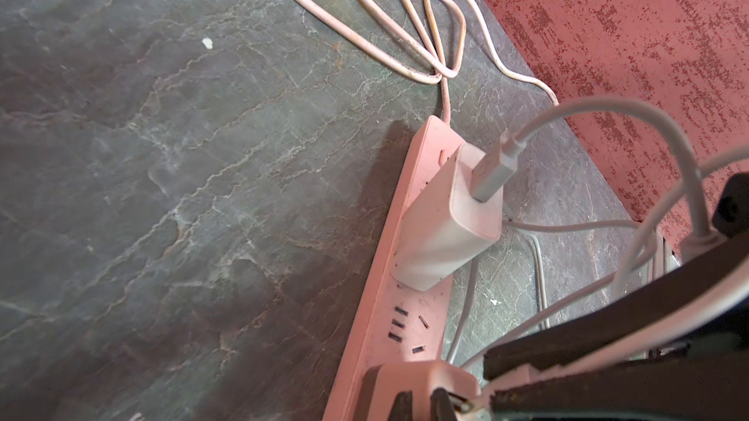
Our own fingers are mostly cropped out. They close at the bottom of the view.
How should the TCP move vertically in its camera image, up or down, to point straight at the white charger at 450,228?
up
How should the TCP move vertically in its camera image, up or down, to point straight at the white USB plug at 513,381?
up
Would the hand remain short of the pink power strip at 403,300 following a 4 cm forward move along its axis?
yes
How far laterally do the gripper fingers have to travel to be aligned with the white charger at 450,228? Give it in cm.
right by 1.1 cm
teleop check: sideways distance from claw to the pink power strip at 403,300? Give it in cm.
left by 0.9 cm
